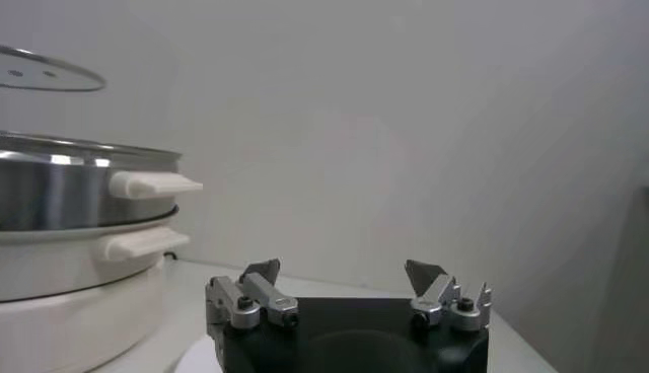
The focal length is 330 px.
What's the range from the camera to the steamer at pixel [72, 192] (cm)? Its depth is about 27.4 centimetres.
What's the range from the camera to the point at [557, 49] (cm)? Its depth is about 60.0 centimetres.
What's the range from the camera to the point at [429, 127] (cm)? Its depth is about 62.7 centimetres.
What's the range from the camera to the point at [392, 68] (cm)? Its depth is about 62.4 centimetres.
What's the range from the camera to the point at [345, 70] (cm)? Its depth is about 63.1 centimetres.
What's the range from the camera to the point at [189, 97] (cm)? Its depth is about 65.8 centimetres.
